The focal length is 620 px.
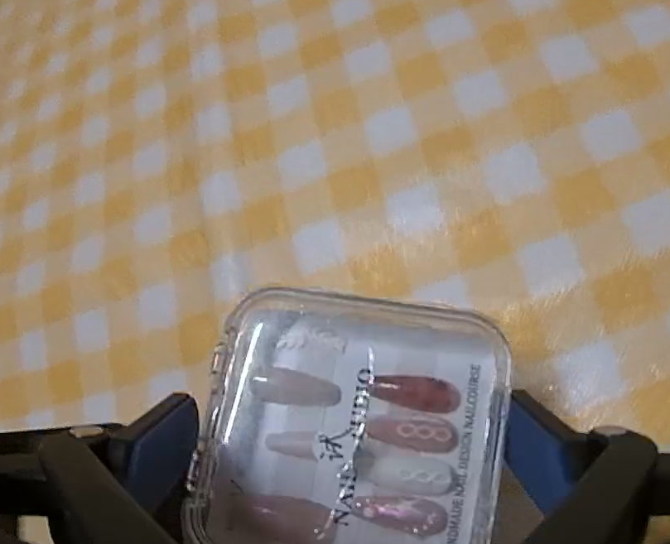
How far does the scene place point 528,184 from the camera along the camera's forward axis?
0.690 ft

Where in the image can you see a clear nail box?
[348,420]

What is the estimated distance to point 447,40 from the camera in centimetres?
24.8

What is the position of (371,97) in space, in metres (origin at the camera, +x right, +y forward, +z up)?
(0.015, 0.253, 0.074)

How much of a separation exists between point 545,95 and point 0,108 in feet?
1.161

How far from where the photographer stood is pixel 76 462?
0.272ft

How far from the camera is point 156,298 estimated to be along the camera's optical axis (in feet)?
0.843

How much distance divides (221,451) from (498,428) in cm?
6.0

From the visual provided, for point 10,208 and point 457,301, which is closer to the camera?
point 457,301

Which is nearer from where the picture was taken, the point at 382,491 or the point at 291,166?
the point at 382,491

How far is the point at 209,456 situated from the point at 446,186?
0.137 m

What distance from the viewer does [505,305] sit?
0.199m

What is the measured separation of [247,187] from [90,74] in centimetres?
16.4

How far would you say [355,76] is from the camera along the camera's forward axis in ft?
0.855

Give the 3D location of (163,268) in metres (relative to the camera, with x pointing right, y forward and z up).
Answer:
(-0.074, 0.261, 0.001)

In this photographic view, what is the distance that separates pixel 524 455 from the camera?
0.114 m

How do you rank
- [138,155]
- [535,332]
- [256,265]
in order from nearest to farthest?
[535,332] → [256,265] → [138,155]

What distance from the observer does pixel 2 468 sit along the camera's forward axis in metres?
0.081
